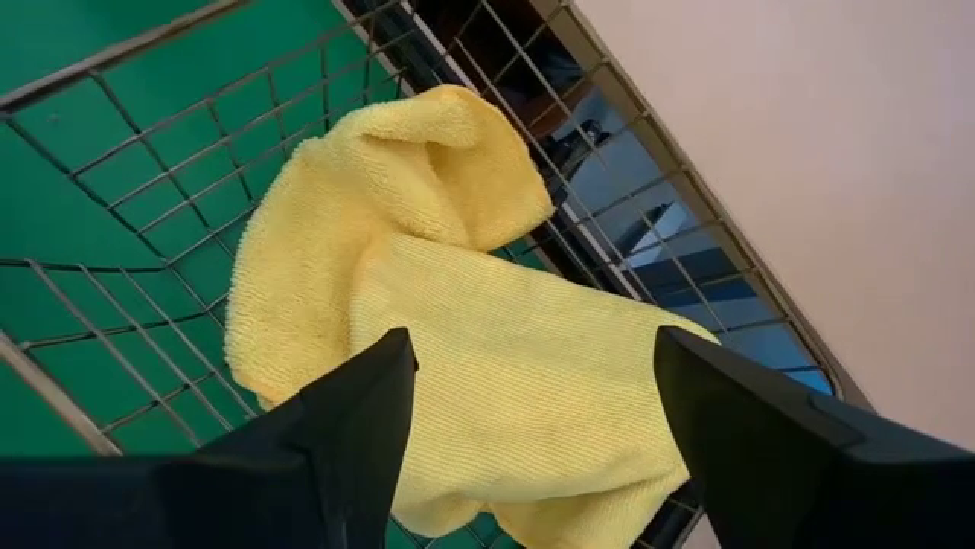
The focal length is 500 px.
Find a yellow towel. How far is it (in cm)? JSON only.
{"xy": [401, 195], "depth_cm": 23.1}
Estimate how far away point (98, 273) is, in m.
0.236
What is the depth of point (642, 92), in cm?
37.3
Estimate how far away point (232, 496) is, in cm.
4.3
